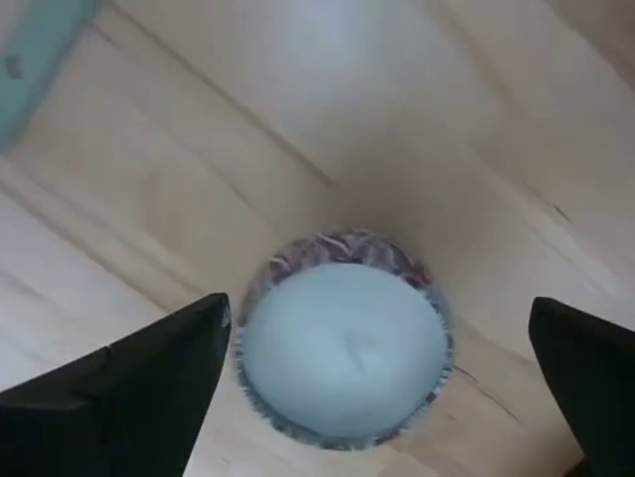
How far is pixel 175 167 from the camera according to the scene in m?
0.14

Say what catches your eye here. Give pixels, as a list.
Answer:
- white candle [344,350]

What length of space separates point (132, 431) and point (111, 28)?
116mm

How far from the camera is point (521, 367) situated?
0.15 m

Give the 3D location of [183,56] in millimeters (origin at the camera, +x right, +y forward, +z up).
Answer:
(-40, 131, 55)

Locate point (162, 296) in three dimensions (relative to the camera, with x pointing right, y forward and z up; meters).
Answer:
(-0.053, 0.151, -0.020)

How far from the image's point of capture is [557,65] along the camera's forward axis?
0.12 meters

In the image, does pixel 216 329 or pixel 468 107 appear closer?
pixel 216 329

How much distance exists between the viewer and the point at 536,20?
122mm

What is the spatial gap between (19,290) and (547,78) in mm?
187

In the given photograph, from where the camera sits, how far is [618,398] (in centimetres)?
7.4

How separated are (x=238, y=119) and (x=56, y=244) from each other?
0.08 meters

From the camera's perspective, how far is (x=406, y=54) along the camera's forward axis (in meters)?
0.13

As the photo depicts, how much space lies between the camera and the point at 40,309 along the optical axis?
15.5cm

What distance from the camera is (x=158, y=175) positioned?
14.1cm

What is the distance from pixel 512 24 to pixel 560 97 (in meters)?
0.03

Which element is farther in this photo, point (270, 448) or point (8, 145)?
point (270, 448)

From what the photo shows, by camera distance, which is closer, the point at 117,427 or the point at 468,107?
the point at 117,427
